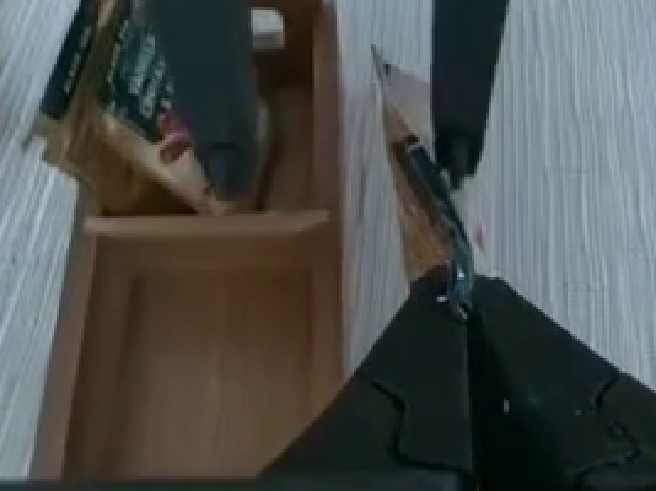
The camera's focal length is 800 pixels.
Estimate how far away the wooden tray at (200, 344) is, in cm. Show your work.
Physical size: about 7.4 cm
Edge pixels: (82, 225), (340, 225)
Apparent size = 340 - 82 = 258 px
Depth = focal length * physical size / apparent size = 800 * 7.4 / 258 = 22.9 cm
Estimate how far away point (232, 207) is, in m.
0.26
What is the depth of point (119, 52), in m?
0.23
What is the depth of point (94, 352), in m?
0.22
